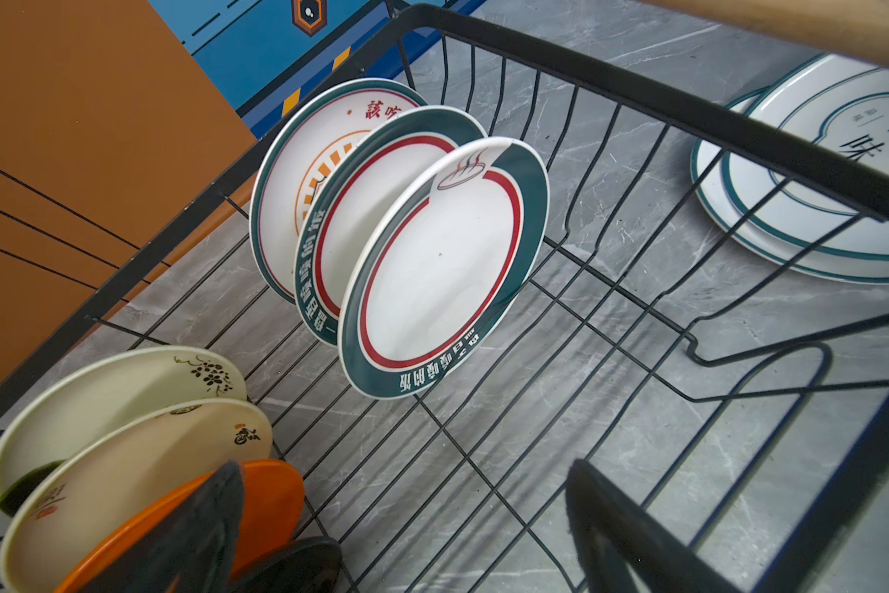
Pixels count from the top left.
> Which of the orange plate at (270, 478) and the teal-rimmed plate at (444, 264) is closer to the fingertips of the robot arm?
the teal-rimmed plate
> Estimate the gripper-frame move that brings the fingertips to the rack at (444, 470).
3cm right; 15cm down; 12cm forward
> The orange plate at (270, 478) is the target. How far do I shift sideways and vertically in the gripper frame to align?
9cm left; 12cm down
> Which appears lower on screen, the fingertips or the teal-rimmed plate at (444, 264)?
the fingertips
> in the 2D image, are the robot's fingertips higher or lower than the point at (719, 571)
higher
